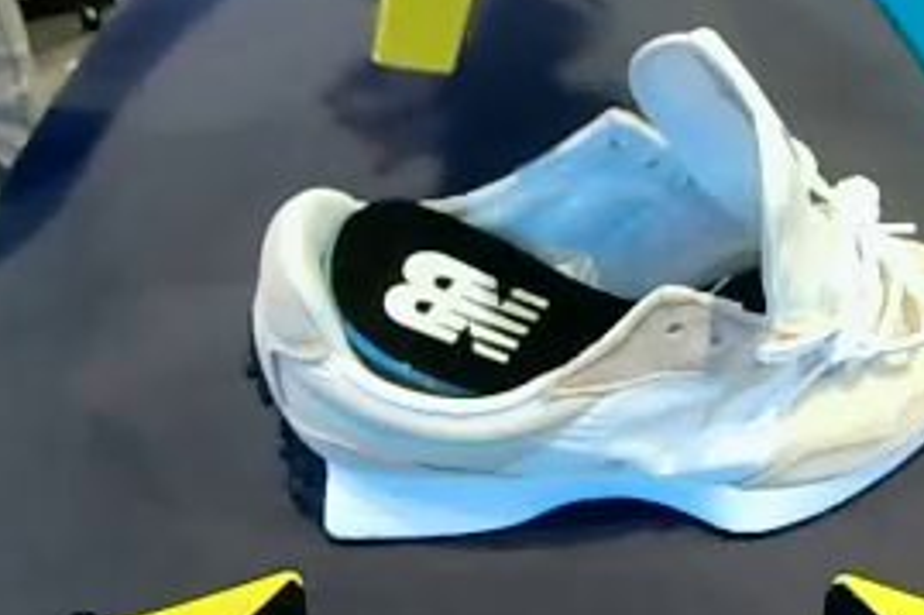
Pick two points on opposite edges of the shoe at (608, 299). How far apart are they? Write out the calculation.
True size ≈ 14.1 cm
Edge pixels: (546, 155), (704, 520)
Size in the image = √((704 − 546)² + (520 − 155)²) = 398 px
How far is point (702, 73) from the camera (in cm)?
17.7
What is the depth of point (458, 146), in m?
0.382
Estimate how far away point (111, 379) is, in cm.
28.6
